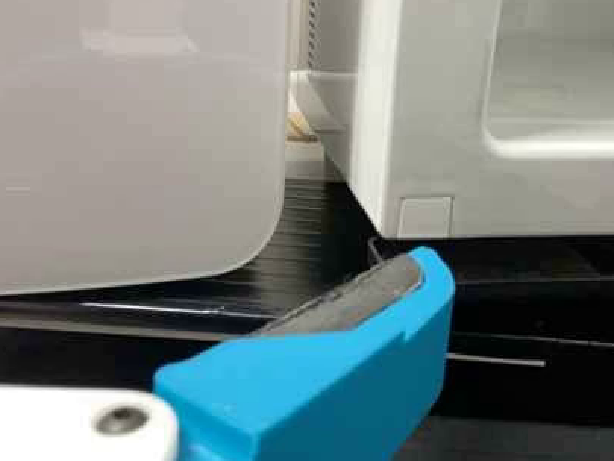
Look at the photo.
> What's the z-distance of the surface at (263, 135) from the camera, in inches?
Around 10.3 inches.
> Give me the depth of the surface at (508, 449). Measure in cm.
It's roughly 20.5 centimeters from the lens.
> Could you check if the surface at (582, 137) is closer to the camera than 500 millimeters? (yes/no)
Yes.
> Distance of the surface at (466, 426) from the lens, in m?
0.213 meters.
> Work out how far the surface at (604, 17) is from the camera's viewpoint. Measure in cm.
It's about 52.0 centimeters away.
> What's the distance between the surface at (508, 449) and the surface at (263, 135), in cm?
They're about 13.8 centimeters apart.
